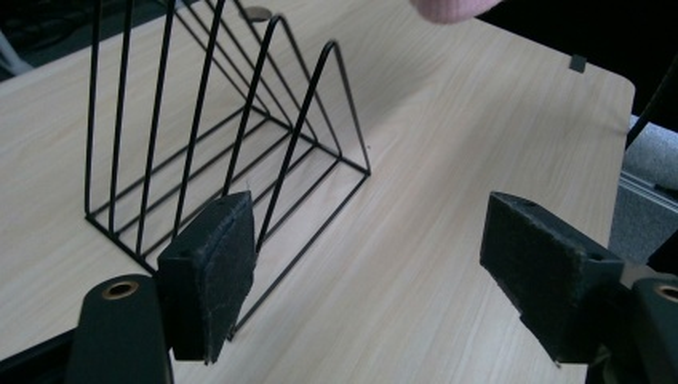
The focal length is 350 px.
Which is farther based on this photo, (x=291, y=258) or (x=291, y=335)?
(x=291, y=258)

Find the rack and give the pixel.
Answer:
(232, 127)

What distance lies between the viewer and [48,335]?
232 mm

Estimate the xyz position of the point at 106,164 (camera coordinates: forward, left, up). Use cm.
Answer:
(32.2, 21.8, 2.6)

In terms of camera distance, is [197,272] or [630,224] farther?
[630,224]

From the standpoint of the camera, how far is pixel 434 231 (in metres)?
0.32

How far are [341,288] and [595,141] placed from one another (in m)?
0.37

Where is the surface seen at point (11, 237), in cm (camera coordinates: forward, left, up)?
(27.0, 25.7, -3.6)

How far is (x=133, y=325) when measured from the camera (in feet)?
0.18

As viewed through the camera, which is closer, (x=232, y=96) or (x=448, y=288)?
(x=448, y=288)

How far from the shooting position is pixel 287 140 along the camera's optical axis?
36.6 centimetres

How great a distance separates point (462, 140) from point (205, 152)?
0.915ft

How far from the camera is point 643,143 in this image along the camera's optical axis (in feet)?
4.87

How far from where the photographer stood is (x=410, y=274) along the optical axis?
288 mm

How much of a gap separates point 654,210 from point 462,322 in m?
1.45

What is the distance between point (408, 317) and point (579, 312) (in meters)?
0.22

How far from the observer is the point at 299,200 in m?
0.32

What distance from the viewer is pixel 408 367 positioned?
0.25 meters
